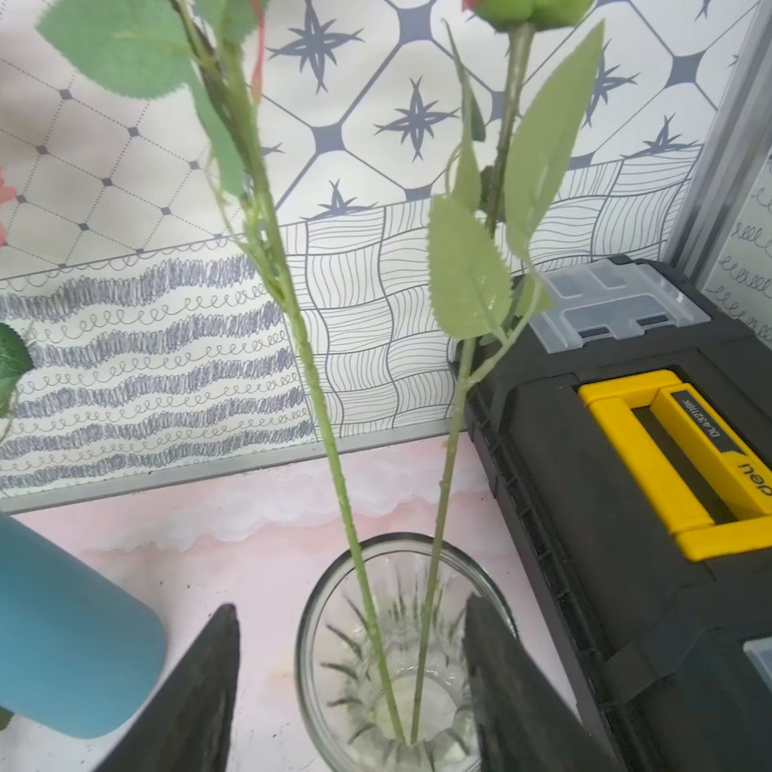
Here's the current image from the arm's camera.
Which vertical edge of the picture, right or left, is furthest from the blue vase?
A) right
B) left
A)
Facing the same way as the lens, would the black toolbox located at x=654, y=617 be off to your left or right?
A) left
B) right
B)
